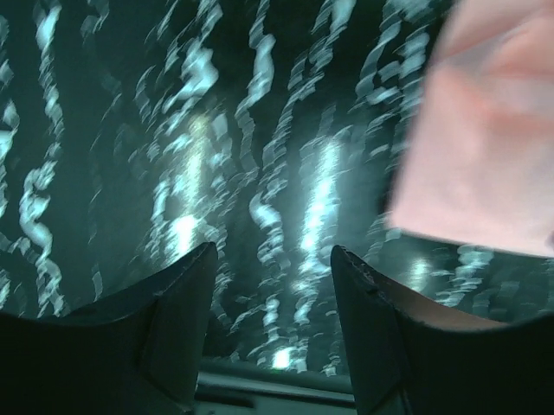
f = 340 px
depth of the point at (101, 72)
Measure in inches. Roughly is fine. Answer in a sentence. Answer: The distance from the camera to the point at (101, 72) is 11 inches.
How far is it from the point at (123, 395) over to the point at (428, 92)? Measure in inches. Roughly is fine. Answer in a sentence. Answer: Taking depth into account, the point at (123, 395) and the point at (428, 92) are 12 inches apart.
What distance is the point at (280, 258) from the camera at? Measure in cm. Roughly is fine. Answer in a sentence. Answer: The camera sees the point at (280, 258) at a depth of 34 centimetres.
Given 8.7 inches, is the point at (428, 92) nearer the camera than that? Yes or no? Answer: no
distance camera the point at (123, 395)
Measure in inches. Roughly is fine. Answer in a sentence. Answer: Along the camera's viewing axis, the point at (123, 395) is 3 inches out.
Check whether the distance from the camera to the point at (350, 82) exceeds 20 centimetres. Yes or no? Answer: yes
